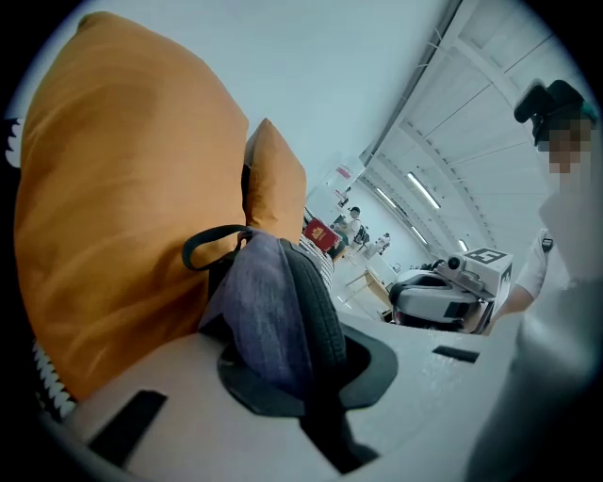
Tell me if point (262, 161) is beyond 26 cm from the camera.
Yes.
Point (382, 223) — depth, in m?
4.348 m.
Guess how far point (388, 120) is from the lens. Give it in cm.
194.4 cm.
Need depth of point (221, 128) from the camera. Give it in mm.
159 mm.
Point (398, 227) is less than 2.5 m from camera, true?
No.
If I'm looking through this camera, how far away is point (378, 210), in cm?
432.2 cm.
